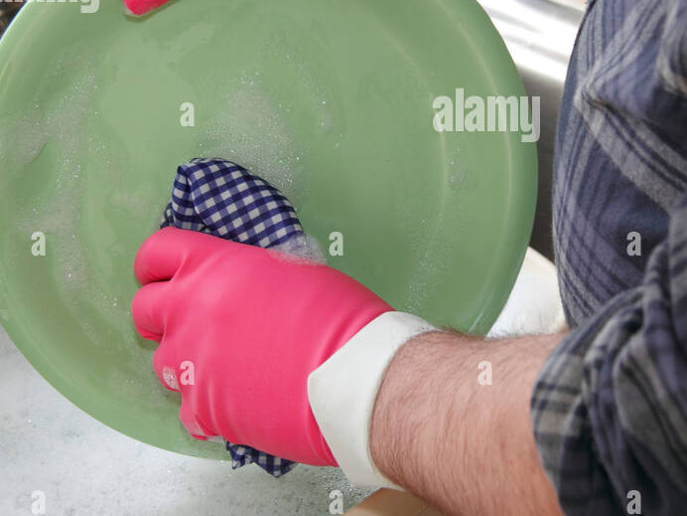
The green plate at [253, 104] appears at a camera distance of 0.868m.
The blue gingham dish cloth at [242, 224] is at a depth of 0.820m.
